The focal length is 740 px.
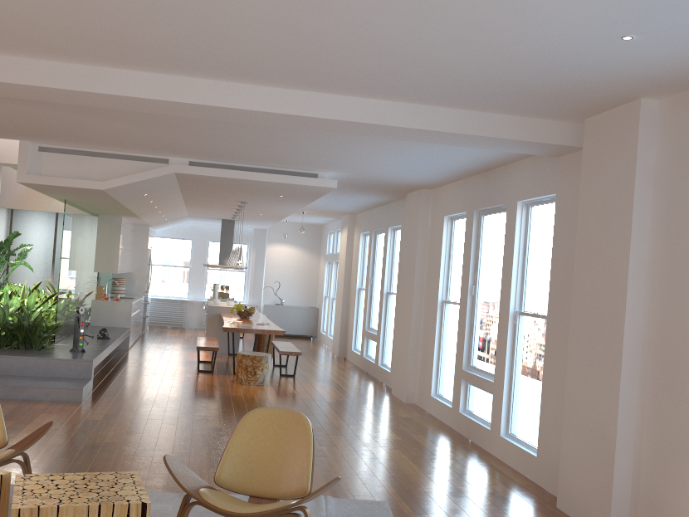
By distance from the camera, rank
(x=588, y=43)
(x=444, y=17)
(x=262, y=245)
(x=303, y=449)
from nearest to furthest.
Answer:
(x=444, y=17) → (x=588, y=43) → (x=303, y=449) → (x=262, y=245)

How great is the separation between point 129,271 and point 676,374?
12.2 m

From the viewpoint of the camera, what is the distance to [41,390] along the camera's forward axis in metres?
7.64

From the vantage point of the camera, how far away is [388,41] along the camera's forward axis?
3.91m

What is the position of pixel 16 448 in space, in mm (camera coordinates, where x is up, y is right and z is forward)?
(-1123, -1939, 4299)

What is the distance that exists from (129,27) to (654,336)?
356 centimetres

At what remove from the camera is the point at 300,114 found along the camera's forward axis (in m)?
5.10

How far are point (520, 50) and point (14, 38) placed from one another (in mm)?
2915

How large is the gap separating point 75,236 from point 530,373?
7034 mm

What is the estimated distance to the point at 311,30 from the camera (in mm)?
3823

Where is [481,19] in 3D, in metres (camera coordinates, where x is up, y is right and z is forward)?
(1.13, 0.65, 3.50)

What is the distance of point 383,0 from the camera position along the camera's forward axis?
3344 mm

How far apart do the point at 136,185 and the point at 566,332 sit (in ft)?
16.4

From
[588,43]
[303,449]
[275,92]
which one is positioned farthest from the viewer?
[275,92]

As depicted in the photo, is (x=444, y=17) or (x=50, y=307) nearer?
(x=444, y=17)

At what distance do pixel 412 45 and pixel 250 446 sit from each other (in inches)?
94.5

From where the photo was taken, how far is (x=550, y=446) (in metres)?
5.70

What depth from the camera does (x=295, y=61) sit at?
4.41 meters

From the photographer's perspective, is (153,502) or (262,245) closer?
(153,502)

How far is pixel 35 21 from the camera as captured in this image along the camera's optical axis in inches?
157

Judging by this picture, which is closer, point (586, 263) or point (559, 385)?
point (586, 263)

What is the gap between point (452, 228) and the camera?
8713mm

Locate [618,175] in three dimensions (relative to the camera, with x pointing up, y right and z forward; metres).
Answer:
(0.54, 1.79, 4.85)
